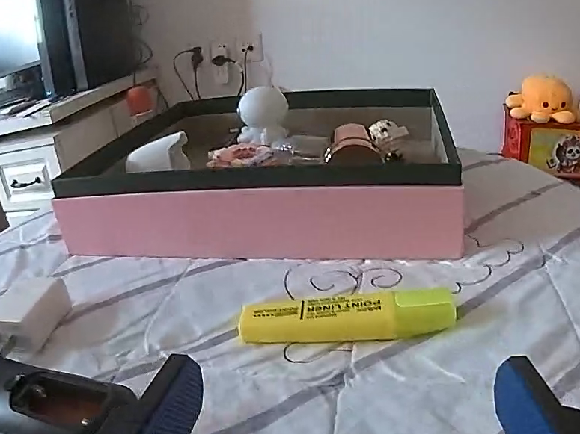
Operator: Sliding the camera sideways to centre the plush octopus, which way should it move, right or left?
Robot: Right
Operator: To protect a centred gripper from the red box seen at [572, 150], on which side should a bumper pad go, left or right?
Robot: Right
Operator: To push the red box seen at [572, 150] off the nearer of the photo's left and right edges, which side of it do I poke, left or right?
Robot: Left
